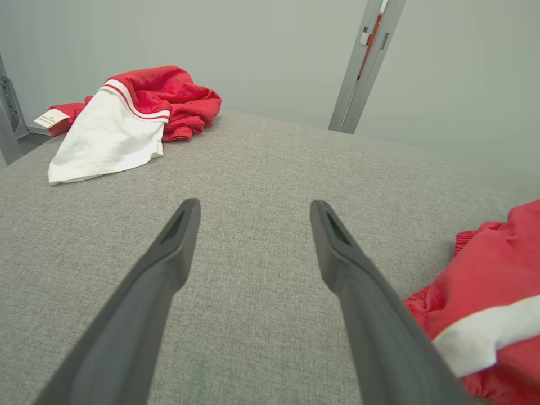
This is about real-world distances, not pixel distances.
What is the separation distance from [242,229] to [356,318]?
17.1 cm

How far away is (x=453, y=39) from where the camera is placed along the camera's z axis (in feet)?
2.027

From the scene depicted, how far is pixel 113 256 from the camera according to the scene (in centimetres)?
19.5

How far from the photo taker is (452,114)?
0.714 meters

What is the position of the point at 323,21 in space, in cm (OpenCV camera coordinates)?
(12.3, -41.3, 61.9)

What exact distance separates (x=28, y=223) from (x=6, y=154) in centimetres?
62.7

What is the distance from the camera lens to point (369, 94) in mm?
705

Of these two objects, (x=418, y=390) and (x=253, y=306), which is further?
(x=253, y=306)

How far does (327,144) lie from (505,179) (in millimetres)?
264

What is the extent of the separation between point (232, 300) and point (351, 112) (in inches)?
26.54

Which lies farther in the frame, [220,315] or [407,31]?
[407,31]

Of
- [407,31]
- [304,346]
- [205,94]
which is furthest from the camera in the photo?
[407,31]

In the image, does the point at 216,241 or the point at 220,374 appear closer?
the point at 220,374

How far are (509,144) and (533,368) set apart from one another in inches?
31.84

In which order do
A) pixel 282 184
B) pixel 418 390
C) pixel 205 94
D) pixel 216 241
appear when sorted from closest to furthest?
1. pixel 418 390
2. pixel 216 241
3. pixel 282 184
4. pixel 205 94

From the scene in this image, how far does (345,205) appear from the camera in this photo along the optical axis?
28.2 centimetres

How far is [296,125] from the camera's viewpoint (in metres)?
0.447

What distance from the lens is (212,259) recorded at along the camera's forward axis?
20.7cm

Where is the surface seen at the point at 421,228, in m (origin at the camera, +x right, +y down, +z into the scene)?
(0.144, 0.025, 0.275)

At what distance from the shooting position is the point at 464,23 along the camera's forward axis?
1.957 ft

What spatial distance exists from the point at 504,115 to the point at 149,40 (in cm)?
91.4

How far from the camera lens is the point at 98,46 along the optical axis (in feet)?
2.219

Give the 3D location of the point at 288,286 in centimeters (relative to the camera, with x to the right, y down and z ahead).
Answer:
(1.3, 6.0, 20.3)
